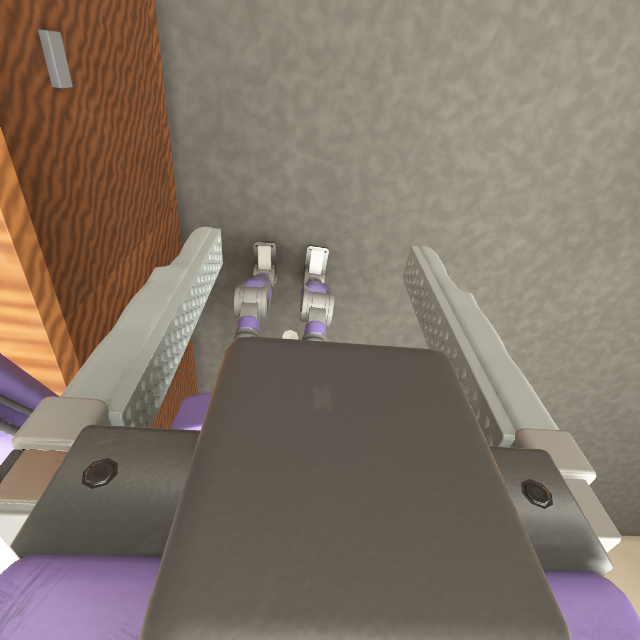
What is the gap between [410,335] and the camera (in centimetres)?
169.1

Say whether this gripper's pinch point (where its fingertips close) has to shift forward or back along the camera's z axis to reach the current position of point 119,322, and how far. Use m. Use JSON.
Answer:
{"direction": "back", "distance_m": 0.065}

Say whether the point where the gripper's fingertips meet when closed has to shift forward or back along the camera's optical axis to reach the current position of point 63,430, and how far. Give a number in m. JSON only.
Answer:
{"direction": "back", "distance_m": 0.097}

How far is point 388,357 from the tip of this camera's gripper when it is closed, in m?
0.122

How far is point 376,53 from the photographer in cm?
111.6

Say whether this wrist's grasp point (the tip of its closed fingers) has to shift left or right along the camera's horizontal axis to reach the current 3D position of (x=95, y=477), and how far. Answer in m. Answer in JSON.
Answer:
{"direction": "left", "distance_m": 0.031}

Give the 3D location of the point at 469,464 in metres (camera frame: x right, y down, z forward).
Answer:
(0.015, 0.014, 0.038)

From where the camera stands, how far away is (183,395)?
158.4cm

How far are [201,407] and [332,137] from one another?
0.956m

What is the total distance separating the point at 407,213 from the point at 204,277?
1353 mm

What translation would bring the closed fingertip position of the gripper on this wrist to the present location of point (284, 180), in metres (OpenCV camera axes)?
(-0.122, -0.457, 1.147)

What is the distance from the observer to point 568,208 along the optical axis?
1381 mm

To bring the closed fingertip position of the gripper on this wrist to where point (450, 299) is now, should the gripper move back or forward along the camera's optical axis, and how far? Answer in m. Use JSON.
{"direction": "back", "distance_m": 0.039}

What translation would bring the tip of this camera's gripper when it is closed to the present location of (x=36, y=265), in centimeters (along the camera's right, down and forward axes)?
(-41.5, -5.1, 38.9)

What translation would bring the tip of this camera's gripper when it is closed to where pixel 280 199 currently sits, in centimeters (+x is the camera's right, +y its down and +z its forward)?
(-13.9, -40.2, 118.3)

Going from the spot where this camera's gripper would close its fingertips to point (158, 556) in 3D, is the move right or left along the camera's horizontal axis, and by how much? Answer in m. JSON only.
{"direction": "left", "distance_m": 0.019}

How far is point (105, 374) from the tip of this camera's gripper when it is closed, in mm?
102

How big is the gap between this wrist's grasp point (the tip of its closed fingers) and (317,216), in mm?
1268

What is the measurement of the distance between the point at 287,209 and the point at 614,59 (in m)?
1.098

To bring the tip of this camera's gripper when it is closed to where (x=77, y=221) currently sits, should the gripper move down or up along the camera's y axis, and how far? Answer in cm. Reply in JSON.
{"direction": "up", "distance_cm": 16.6}
